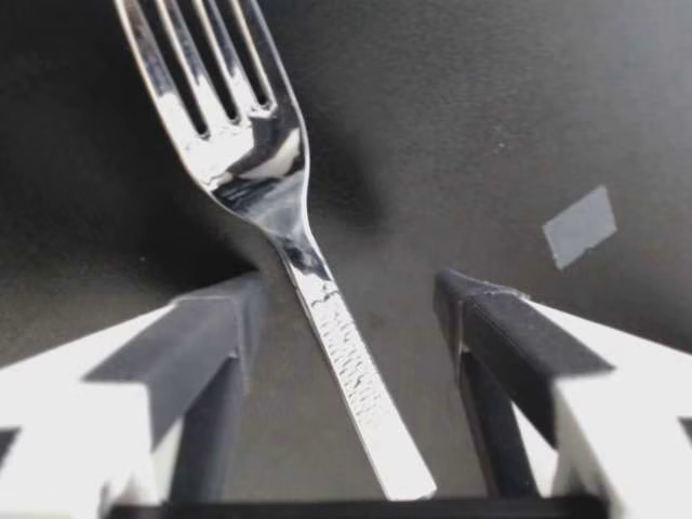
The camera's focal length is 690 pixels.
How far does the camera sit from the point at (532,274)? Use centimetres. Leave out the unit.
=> 19.5
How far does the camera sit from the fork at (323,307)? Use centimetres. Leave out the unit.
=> 17.1
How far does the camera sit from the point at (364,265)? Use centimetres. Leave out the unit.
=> 17.0
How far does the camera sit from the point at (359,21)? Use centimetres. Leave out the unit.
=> 14.0
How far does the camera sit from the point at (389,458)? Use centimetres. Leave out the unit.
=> 20.8
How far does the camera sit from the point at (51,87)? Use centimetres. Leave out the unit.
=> 12.3
